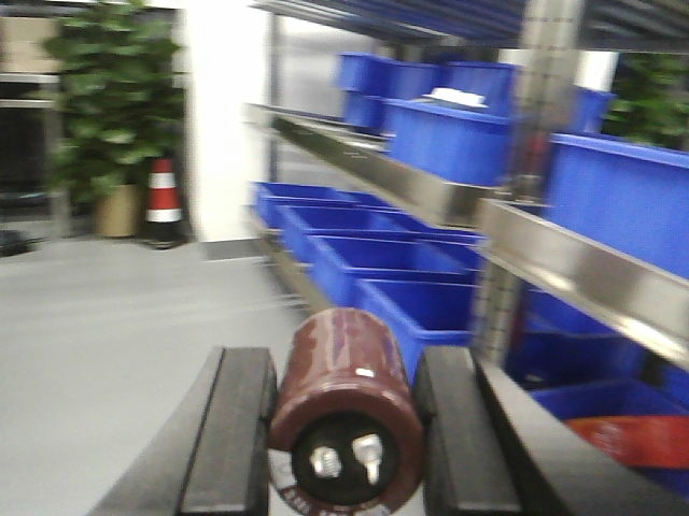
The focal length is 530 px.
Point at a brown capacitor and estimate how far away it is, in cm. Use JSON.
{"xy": [347, 413], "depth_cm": 9.9}
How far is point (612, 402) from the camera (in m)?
1.253
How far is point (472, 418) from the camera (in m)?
0.094
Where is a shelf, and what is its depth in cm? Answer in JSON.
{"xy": [431, 194], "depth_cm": 113.7}
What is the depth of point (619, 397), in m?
1.266
